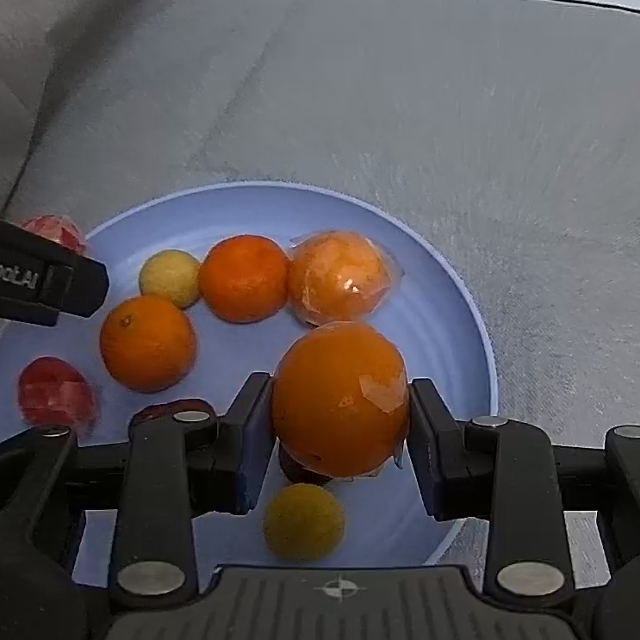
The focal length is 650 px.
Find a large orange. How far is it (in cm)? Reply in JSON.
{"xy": [340, 398], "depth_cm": 12.6}
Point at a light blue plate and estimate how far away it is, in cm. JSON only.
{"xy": [452, 301], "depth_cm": 23.9}
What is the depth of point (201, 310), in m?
0.267
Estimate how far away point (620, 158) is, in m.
0.308
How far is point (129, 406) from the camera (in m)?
0.239
